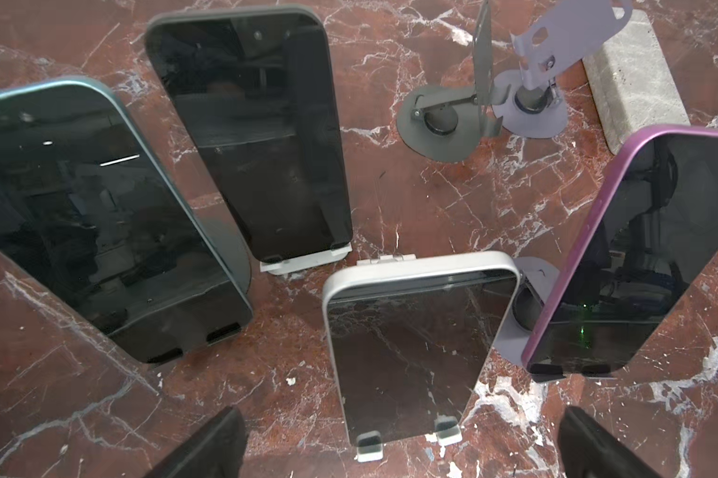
Q: Sweeping your gaze from the left side of the picture, which of the silver-edged phone at (x=416, y=346) or the teal-edged phone at (x=88, y=219) would you notice later?
1. the teal-edged phone 2. the silver-edged phone
A: 2.
Q: In a left-right flipped copy of this image, is the gripper to the right or left of the purple-edged phone at (x=655, y=254)?
1. right 2. left
A: 1.
Q: With the picture turned half a revolution, where would the gripper lie relative to the purple-edged phone at (x=655, y=254), left or right?
1. left 2. right
A: 2.
Q: To make space for a caption beside the grey block at (x=631, y=77), away from the silver-edged phone at (x=416, y=346), should the image be padded on the right or left edge?
1. right 2. left
A: 1.
